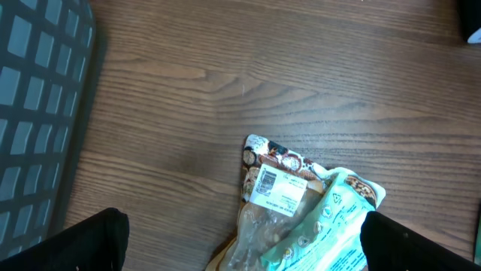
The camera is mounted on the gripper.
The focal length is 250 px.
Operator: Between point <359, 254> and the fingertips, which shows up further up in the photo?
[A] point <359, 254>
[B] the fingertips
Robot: B
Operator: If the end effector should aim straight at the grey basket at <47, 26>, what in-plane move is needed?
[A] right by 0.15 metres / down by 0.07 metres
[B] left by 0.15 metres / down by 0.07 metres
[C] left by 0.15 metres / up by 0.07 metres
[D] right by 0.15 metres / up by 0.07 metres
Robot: C
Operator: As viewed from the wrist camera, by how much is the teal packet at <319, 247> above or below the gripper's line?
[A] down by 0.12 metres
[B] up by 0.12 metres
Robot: A
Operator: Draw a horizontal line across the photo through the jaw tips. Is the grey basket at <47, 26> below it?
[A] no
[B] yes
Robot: A
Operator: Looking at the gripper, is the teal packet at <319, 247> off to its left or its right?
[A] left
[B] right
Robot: B
